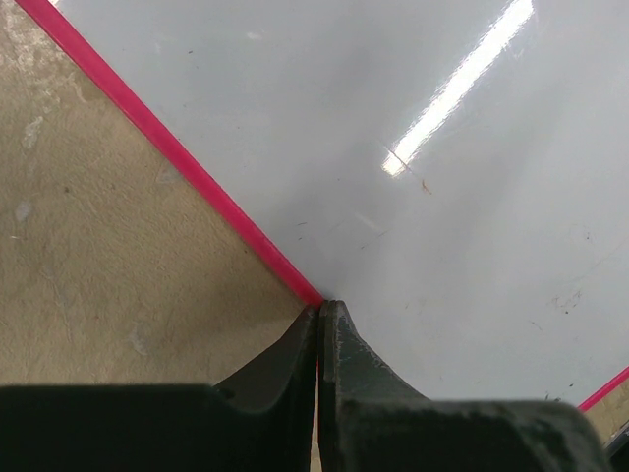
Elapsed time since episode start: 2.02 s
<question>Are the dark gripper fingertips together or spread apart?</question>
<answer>The dark fingertips are together.</answer>
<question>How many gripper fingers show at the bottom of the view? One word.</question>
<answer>Two</answer>
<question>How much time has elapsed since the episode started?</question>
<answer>2.02 s have elapsed since the episode started.</answer>
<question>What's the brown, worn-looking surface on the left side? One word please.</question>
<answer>Floor</answer>
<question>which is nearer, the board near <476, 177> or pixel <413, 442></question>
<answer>pixel <413, 442></answer>
